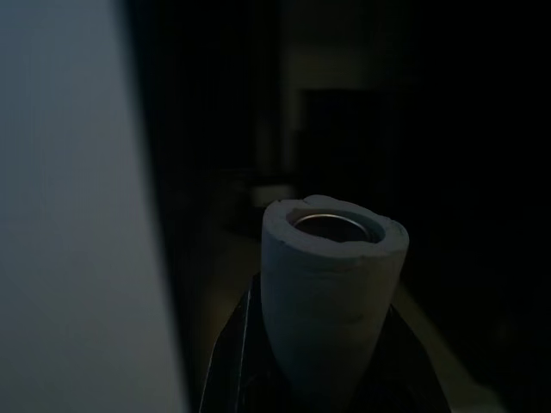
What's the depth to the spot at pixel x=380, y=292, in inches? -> About 2.4 inches.
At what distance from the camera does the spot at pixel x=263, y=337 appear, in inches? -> About 2.6 inches.
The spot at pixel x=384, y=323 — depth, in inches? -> About 2.7 inches.
